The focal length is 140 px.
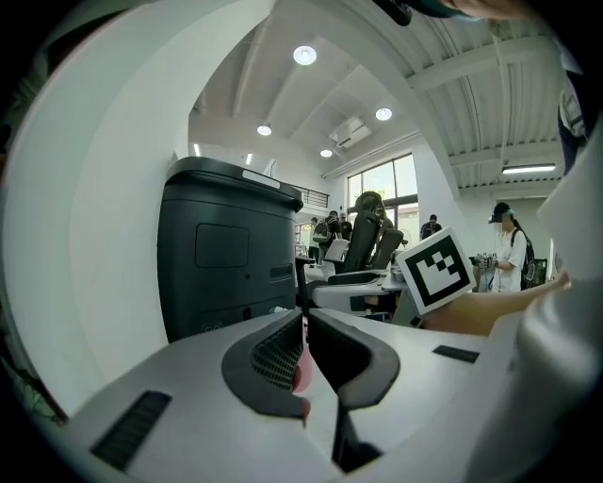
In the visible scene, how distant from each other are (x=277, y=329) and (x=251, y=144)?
637.2cm

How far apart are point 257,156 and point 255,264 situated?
6.16 meters

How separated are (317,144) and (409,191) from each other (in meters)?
4.27

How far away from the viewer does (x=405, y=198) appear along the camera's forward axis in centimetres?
430.7

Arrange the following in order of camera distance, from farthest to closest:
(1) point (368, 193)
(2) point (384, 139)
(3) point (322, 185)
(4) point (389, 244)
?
(3) point (322, 185), (2) point (384, 139), (4) point (389, 244), (1) point (368, 193)

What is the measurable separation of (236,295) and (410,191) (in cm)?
583.2

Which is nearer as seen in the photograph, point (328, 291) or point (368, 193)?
point (328, 291)

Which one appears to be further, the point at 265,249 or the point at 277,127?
the point at 277,127

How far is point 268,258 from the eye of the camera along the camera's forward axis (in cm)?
48.8

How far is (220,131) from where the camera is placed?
12.979ft

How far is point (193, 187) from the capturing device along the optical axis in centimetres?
31.7

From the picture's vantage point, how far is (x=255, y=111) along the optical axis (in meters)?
3.75

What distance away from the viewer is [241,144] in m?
4.57

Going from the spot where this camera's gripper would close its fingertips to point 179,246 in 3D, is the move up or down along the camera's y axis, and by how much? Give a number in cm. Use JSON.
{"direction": "up", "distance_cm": 3.8}

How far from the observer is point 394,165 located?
179.58 inches

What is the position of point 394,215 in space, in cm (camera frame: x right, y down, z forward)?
(344.8, -95.4, 476.5)

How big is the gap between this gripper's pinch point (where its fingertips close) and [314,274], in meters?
1.57

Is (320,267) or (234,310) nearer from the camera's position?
(234,310)

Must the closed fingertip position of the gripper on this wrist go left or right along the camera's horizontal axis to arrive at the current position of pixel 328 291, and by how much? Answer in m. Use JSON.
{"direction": "right", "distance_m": 0.026}

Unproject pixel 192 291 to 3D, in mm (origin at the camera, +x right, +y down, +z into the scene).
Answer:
(-301, 138, 321)

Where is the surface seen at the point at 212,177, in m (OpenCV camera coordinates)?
(-0.257, -0.180, 0.347)

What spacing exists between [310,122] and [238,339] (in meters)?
6.17

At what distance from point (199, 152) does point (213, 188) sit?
594.1cm

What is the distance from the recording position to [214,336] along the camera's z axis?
0.06 m

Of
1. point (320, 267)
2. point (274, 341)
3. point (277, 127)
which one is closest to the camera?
point (274, 341)

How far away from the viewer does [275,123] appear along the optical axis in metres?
4.41

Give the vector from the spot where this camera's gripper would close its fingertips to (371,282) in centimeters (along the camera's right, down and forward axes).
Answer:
(8.4, 0.2, 6.5)
